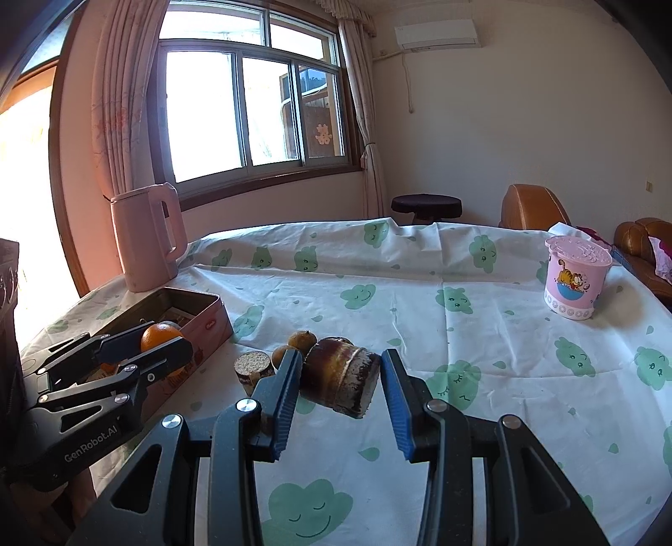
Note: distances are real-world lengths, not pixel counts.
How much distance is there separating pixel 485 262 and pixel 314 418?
0.32 m

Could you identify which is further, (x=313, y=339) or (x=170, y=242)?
(x=170, y=242)

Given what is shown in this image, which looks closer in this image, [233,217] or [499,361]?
[499,361]

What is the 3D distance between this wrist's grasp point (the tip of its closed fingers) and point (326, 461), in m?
0.08

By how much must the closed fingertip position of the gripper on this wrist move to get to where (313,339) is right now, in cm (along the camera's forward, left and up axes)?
(11.4, 2.6, -1.2)

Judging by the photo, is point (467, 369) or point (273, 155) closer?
point (467, 369)

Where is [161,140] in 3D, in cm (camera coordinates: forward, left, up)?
(87.6, 86.9, 72.7)

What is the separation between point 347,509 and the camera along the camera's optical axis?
4.39 inches

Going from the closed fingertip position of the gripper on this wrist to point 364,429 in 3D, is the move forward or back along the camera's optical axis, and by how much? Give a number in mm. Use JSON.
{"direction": "forward", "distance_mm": 35}

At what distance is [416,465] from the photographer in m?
0.13

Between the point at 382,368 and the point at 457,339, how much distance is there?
15.9 centimetres

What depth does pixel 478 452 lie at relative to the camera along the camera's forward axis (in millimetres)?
61

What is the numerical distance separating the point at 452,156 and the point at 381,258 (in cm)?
220.4

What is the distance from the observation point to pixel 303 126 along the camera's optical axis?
5.435 ft

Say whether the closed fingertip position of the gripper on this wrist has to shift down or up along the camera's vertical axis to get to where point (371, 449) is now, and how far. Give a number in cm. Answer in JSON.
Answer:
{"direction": "down", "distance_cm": 7.2}

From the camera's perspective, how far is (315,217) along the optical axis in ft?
6.22

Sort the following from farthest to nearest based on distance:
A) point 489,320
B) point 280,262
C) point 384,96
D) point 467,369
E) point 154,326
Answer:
point 384,96
point 280,262
point 489,320
point 467,369
point 154,326

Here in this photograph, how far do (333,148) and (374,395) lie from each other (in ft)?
7.69

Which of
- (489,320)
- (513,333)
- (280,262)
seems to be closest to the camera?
(513,333)

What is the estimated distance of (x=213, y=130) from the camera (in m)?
1.17

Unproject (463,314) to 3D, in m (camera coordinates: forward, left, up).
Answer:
(0.273, -0.143, -0.029)

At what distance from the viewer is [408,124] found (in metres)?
2.06

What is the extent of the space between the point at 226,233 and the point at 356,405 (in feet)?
1.72

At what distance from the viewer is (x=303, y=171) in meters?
1.73

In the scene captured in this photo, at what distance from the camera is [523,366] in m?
0.19

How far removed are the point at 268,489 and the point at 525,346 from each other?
0.26m

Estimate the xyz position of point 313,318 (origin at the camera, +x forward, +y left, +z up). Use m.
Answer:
(0.300, 0.029, -0.035)
